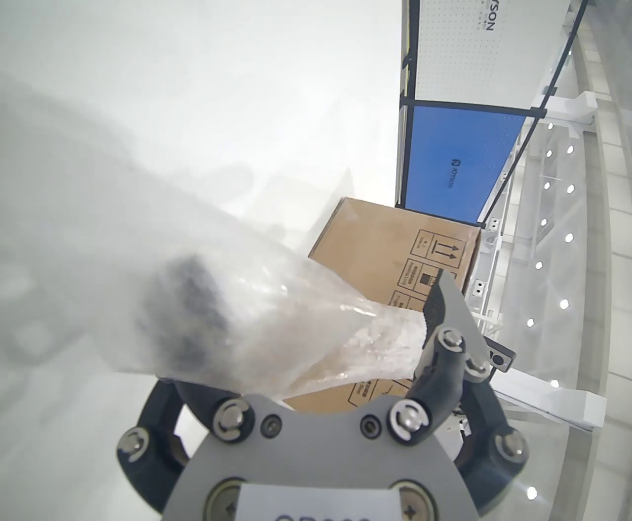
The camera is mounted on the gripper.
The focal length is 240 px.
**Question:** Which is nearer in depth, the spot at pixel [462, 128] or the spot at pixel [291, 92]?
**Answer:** The spot at pixel [291, 92].

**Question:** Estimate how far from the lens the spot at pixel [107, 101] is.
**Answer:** 89 mm.

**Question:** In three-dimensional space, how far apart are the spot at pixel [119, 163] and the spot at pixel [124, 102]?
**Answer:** 25 mm.

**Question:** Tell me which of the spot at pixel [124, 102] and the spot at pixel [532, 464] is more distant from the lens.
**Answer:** The spot at pixel [532, 464].

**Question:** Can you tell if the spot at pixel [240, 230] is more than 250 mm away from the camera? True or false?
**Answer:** False.

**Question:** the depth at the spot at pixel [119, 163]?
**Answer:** 100 mm.

